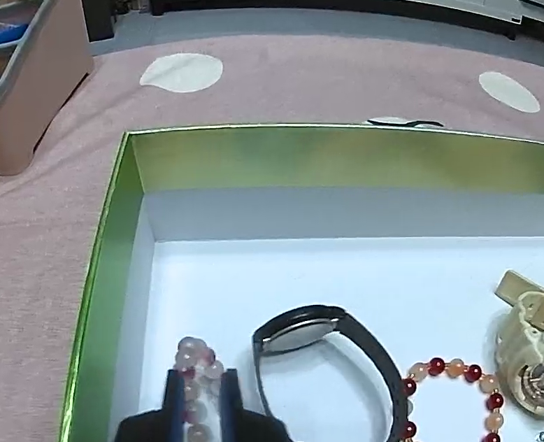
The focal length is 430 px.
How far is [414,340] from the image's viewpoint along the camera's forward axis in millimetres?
191

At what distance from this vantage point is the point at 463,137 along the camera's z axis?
185 millimetres

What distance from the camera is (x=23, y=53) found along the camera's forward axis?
0.24 metres

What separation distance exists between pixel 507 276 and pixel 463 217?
4.0 centimetres

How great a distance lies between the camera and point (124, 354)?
0.15m

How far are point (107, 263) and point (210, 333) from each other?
70mm

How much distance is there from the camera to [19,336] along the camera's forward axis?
0.18 m

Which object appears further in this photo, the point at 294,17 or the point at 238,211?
the point at 294,17

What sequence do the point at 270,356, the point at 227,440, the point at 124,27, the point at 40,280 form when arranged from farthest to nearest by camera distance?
the point at 124,27 → the point at 40,280 → the point at 270,356 → the point at 227,440

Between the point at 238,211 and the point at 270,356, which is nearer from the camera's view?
the point at 270,356

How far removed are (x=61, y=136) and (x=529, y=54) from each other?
2.10 metres

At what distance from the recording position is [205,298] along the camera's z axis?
0.20 m

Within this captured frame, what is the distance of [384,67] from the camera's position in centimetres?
37.6

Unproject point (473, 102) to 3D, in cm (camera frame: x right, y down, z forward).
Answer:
(18.7, -11.1, 35.5)

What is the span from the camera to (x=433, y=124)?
1.058 feet

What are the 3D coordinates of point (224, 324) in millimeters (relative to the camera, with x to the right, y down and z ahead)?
(-21, 47, 191)

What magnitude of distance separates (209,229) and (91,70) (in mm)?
247

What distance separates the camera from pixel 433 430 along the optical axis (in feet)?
0.53

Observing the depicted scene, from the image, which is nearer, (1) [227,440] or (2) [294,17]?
(1) [227,440]

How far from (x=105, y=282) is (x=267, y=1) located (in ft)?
5.74

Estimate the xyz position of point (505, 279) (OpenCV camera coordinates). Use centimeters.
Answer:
(12.7, 2.7, 20.6)

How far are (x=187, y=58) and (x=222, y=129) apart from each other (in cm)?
23.2

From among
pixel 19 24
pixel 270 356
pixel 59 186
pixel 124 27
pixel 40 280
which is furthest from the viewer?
pixel 124 27
